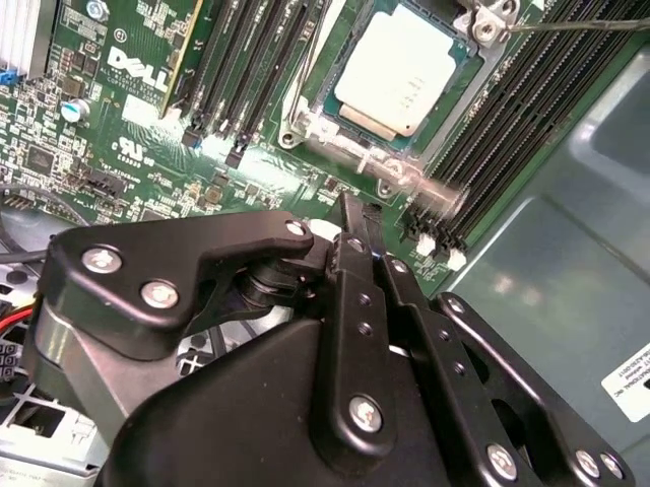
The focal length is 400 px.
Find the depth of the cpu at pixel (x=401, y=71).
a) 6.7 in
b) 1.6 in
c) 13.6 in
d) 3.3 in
a
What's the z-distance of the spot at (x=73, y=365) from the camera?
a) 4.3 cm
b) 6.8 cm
b
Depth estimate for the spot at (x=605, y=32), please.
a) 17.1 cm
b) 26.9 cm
a
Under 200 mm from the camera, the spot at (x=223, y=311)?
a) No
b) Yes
b
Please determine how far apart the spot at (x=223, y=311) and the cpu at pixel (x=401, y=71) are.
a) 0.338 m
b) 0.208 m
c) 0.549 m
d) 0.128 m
d
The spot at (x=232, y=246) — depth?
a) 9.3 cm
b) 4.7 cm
a
